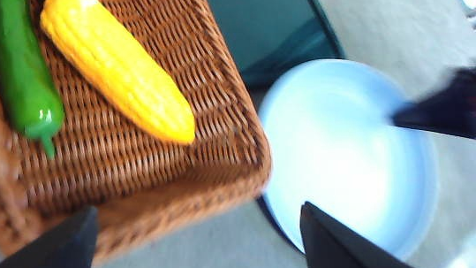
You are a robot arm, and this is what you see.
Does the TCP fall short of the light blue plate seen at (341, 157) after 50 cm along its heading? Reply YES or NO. NO
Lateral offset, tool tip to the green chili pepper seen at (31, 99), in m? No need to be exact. 0.10 m to the left.
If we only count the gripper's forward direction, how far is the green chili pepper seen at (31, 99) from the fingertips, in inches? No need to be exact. Approx. 5 in.
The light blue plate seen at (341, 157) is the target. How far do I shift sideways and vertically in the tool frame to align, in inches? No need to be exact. Aligning the claw with the light blue plate seen at (341, 157) in the tool frame takes 6 in to the right and 5 in down.
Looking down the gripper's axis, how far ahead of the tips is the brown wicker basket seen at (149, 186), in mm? The brown wicker basket seen at (149, 186): 166 mm.
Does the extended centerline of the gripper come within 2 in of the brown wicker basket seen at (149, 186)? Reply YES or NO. NO
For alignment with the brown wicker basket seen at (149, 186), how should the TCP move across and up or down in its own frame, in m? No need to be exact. It's 0.04 m to the left and 0.09 m down in the gripper's frame.
